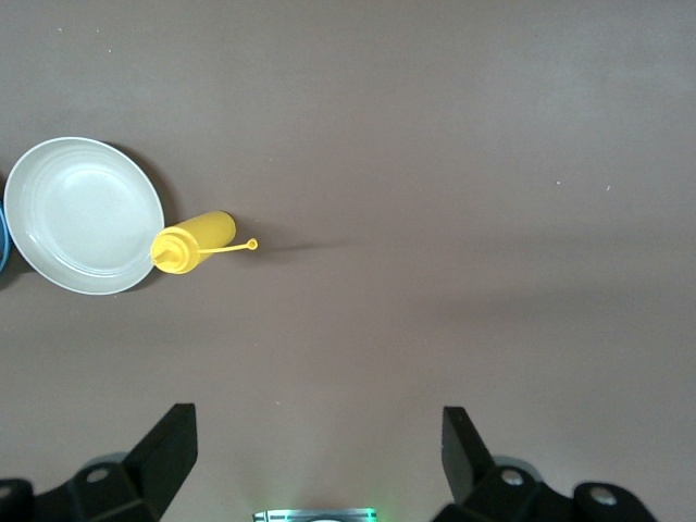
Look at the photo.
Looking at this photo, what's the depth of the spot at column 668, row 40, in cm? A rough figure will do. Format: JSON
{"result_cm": 49}
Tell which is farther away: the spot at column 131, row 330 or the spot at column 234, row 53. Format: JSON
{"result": "spot at column 131, row 330"}
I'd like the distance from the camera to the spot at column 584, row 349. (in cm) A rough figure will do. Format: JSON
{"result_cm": 59}
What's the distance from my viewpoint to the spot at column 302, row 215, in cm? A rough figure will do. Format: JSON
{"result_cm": 54}
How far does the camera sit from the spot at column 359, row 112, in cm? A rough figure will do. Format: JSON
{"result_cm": 51}
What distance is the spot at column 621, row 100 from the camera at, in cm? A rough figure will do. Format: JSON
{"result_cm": 50}
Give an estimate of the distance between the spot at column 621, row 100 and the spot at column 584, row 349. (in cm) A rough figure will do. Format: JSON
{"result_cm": 33}
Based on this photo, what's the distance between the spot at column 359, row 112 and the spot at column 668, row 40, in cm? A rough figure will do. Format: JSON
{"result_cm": 37}
